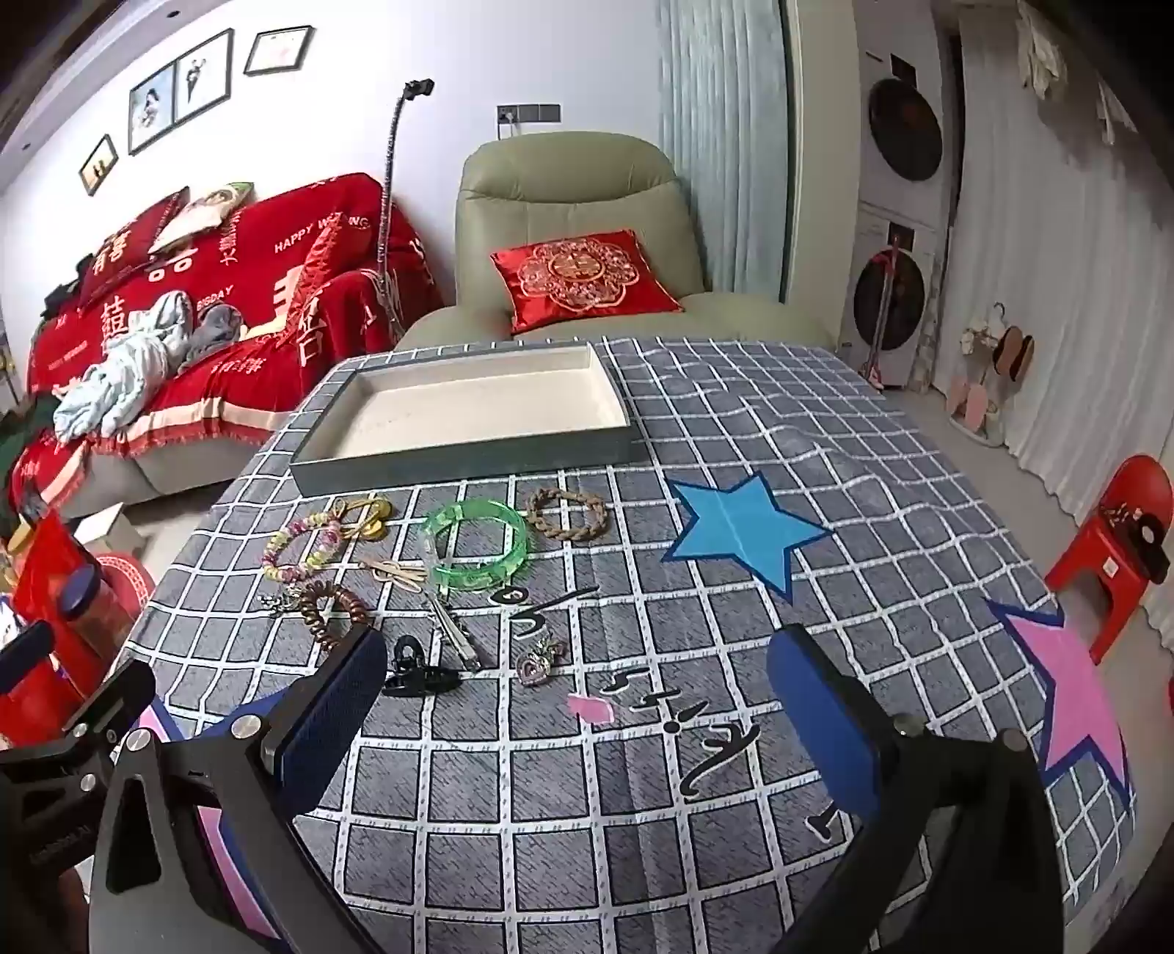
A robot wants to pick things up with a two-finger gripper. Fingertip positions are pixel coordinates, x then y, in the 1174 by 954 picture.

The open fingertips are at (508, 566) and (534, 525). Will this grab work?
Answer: No

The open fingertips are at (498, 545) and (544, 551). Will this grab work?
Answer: Yes

